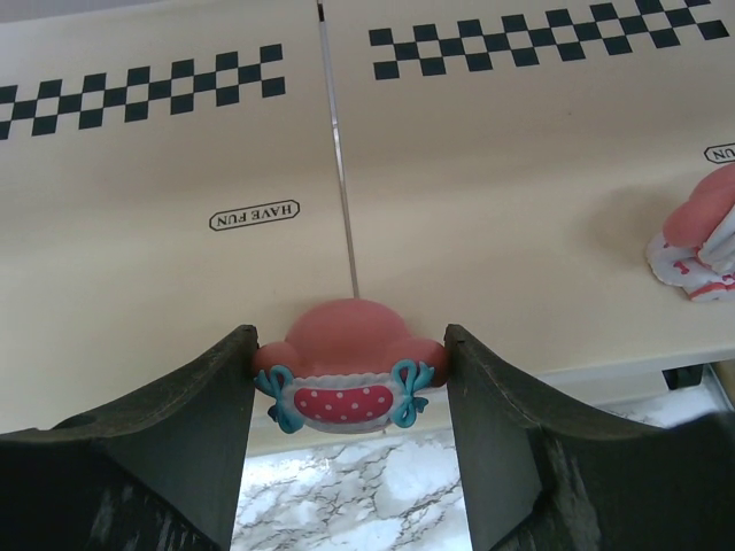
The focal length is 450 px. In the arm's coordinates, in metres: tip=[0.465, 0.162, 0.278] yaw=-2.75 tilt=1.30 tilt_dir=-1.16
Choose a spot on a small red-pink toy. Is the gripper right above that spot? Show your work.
Small red-pink toy: pixel (348, 370)
Where the gripper would land: (352, 337)
Gap right in the image ≈ 0.002 m
Gap up in the image ≈ -0.015 m
Image right, in the arm's axes = (cos(yaw), sin(yaw)) = (cos(-2.75), sin(-2.75)) = (-0.924, -0.382)
Image up, in the arm's axes = (-sin(yaw), cos(yaw)) = (0.382, -0.924)
Move = gap right × image right + gap up × image up = 0.002 × (-0.924, -0.382) + (-0.015) × (0.382, -0.924) = (-0.008, 0.013) m
Target = tip + move = (0.465, 0.162) + (-0.008, 0.013) = (0.457, 0.175) m
Distance to move = √((-0.008)² + 0.013²) = 0.015 m
Lined up (within 0.02 m)? 0.015 < 0.02, so yes
